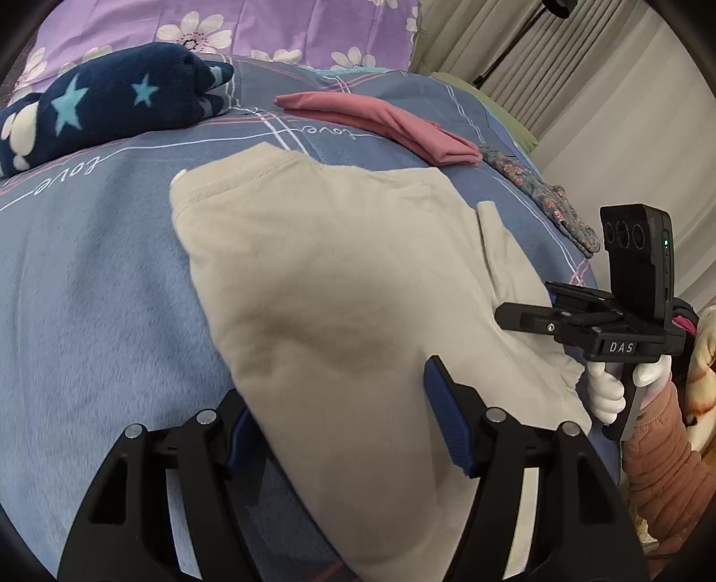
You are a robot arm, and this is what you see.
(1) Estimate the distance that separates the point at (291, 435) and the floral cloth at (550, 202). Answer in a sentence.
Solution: The point at (291, 435) and the floral cloth at (550, 202) are 18.7in apart.
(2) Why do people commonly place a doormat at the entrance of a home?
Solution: A doormat allows people to wipe dirt and moisture from their shoes before entering.
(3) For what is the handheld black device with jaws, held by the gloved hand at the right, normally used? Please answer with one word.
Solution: Gripping
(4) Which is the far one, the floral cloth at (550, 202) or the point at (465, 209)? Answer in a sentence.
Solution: Measured from the camera, the farther of the floral cloth at (550, 202) and the point at (465, 209) is the floral cloth at (550, 202).
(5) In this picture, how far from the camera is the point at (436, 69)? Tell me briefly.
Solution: The depth of the point at (436, 69) is 39.6in.
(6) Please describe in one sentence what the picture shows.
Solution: A beige garment lies on a blue cover between the black jaws of a gripper, with other folded fabrics behind it and a white-gloved hand holding a second black device at the right.
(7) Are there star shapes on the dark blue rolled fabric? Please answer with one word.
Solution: Yes
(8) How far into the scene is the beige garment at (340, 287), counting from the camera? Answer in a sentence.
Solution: The photo places the beige garment at (340, 287) at a depth of 4.5in.
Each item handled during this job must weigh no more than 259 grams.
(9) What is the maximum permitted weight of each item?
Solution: 259 grams
